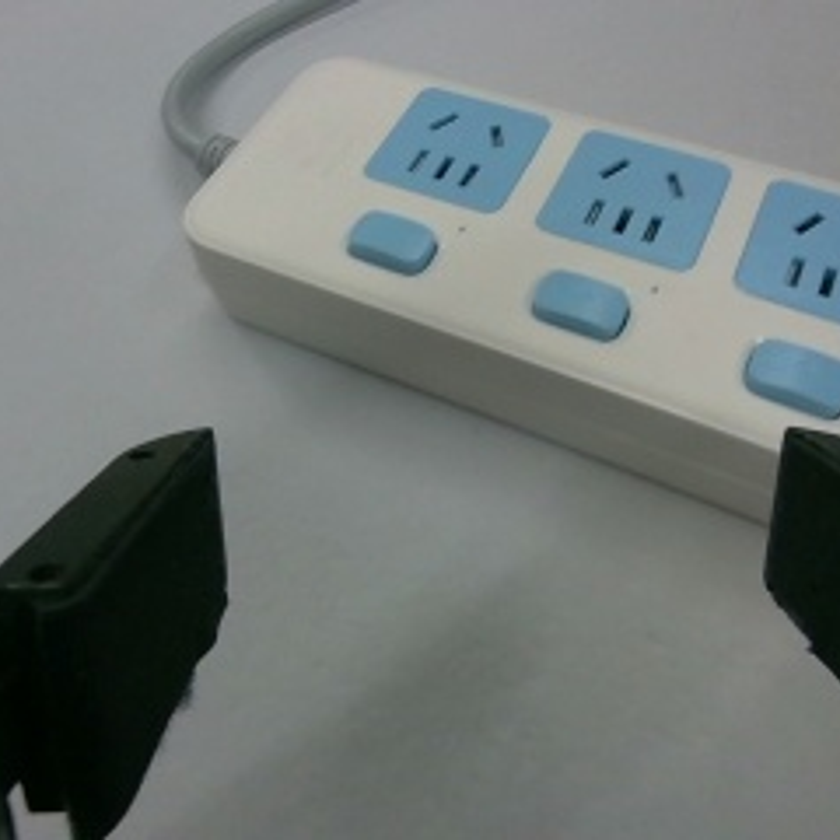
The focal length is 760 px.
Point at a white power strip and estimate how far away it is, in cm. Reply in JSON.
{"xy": [607, 264], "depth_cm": 15.4}
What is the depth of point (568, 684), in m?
0.140
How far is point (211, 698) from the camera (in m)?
0.143
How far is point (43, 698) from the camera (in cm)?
6.4
